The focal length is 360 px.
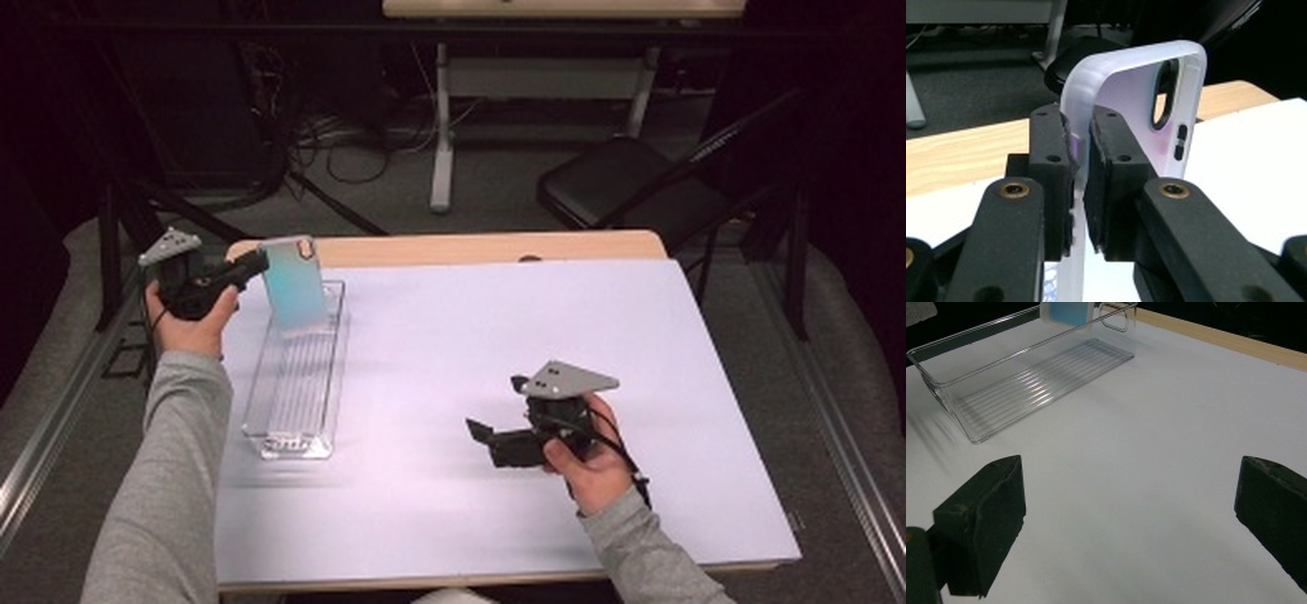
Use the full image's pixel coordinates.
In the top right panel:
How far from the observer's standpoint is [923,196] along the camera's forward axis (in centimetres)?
27.9

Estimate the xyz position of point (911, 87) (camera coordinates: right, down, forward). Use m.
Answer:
(-0.811, -0.264, 1.395)

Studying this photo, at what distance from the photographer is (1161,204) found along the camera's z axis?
74 mm

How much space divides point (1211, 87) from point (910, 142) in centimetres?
50.6

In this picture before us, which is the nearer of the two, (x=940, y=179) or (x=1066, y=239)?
(x=1066, y=239)

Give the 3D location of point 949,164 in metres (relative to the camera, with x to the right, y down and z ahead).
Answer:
(-0.155, 0.014, 0.340)

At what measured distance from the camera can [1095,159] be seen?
0.10 m

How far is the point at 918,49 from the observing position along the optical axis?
1705 mm

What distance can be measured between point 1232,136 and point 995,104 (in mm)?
1234

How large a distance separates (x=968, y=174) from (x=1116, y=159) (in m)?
0.29

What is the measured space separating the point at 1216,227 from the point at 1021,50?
2072 millimetres

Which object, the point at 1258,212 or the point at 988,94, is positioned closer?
the point at 1258,212

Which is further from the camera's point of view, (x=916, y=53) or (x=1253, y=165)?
(x=916, y=53)

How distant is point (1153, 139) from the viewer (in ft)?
0.65

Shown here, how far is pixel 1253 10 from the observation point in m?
0.78

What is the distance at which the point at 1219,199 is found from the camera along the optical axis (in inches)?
15.41

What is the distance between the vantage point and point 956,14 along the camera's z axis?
4.764ft
